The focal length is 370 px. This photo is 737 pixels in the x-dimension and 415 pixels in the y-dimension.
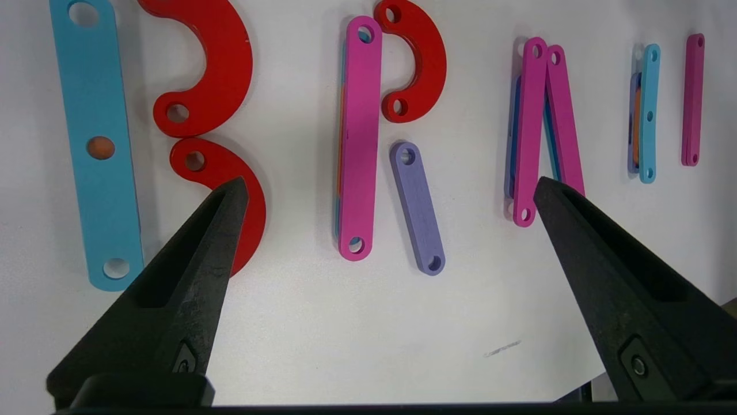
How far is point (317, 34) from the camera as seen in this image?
19.4 cm

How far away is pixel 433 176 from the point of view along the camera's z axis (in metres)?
0.239

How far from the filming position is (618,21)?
1.003 feet

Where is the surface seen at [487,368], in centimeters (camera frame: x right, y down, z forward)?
(9.3, 12.4, 28.1)

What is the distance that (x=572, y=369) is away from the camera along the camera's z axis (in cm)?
32.9

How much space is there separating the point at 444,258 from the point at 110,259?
181 millimetres

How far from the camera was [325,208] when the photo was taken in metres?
0.208

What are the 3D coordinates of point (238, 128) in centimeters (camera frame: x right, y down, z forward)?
(-6.2, -3.7, 18.3)

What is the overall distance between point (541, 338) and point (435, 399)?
0.359 feet

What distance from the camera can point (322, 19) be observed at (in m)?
0.195

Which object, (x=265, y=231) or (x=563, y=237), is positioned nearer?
(x=563, y=237)

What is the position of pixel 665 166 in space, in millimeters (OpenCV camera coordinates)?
(299, -38, 365)

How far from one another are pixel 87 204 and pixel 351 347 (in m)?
0.156

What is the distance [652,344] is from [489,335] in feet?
0.728

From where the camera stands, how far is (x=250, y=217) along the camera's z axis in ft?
0.602

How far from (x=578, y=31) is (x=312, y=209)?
25.1 cm

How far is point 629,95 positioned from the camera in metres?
0.324

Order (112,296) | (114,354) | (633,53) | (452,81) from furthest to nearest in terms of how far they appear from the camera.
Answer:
(633,53) → (452,81) → (112,296) → (114,354)

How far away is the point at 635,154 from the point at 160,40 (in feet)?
1.236

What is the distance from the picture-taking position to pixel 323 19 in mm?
195

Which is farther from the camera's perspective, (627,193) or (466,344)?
(627,193)

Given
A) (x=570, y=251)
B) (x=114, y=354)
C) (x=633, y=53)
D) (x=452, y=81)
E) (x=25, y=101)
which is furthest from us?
(x=633, y=53)

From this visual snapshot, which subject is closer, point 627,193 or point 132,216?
point 132,216
